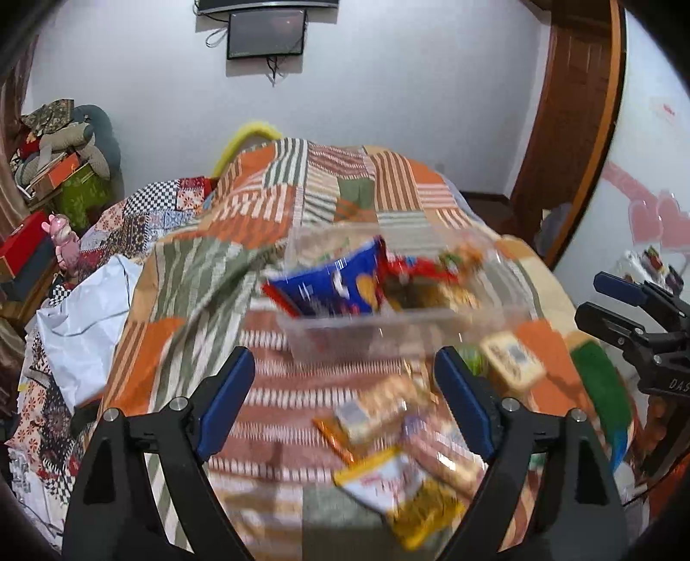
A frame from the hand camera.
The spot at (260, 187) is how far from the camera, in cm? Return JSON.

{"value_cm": 55.6}

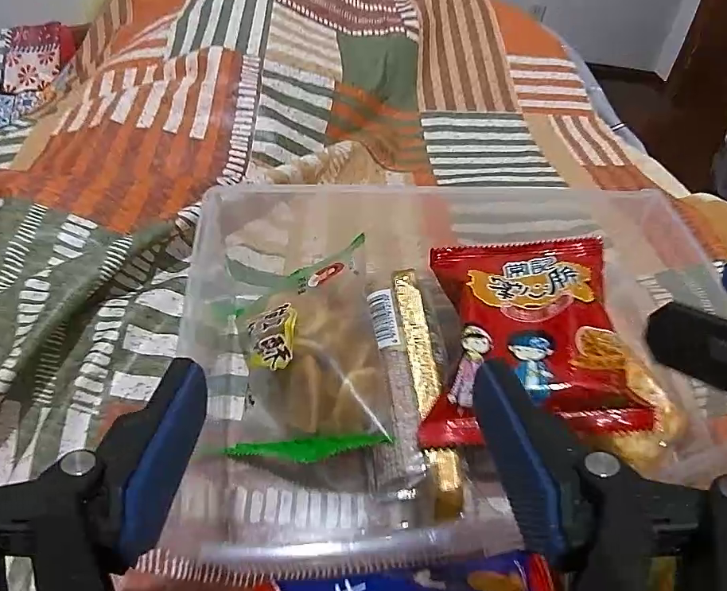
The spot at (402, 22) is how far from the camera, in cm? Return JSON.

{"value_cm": 53.9}

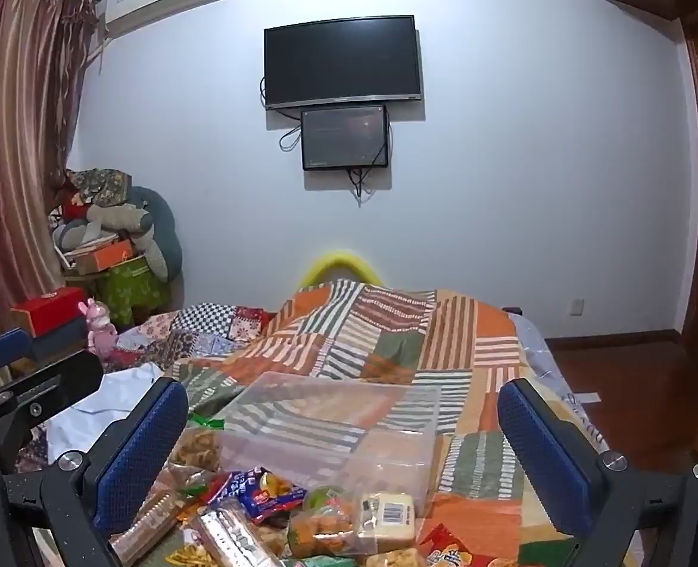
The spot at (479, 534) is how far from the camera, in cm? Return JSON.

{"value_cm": 28.1}

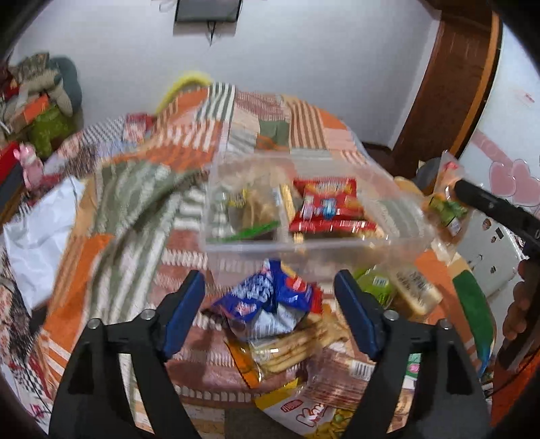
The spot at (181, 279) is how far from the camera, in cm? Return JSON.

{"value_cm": 19.9}

